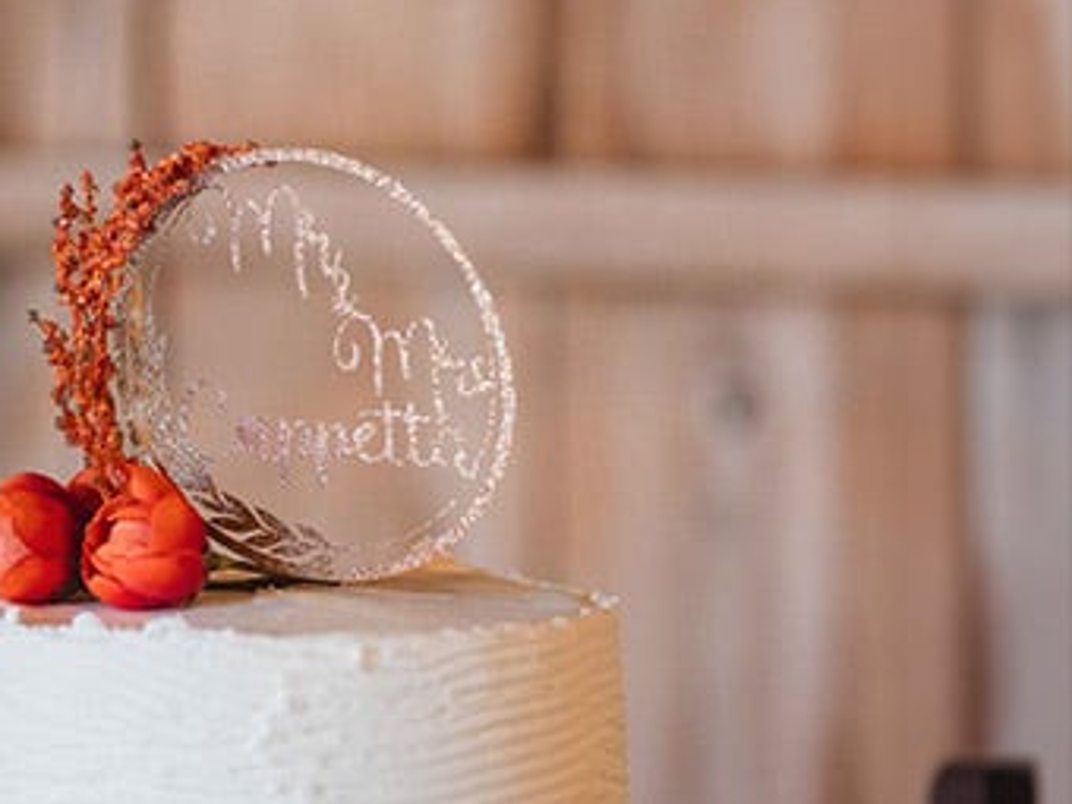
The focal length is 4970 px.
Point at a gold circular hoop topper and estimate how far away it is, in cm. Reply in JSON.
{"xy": [313, 367], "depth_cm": 162.6}
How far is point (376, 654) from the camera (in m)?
1.45
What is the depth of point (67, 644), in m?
1.47
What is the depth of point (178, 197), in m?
1.55
